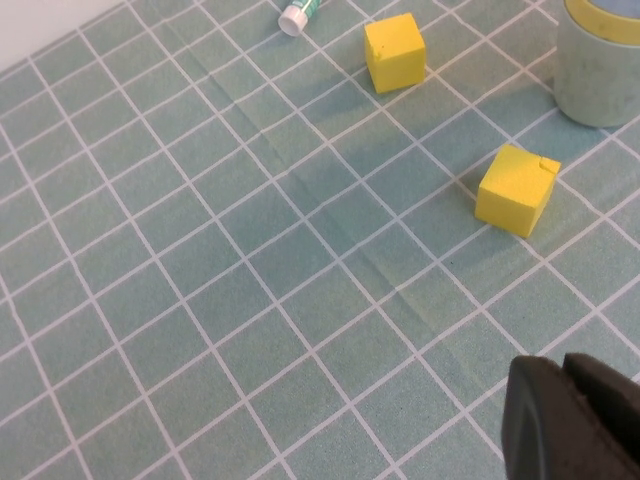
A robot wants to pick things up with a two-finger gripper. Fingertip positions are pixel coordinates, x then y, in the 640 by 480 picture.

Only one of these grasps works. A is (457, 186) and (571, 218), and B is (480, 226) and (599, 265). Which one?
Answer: A

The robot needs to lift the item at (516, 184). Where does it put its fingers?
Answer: [[469, 183], [560, 218]]

